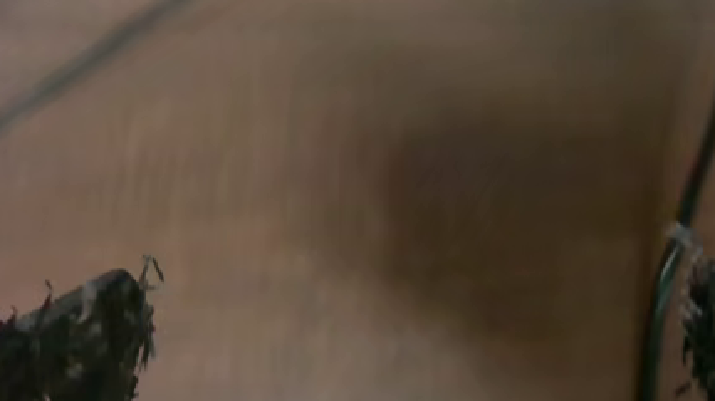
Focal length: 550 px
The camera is 20.3 cm above the table.
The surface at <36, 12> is 0.0 cm above the table.
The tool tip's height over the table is 10.2 cm.
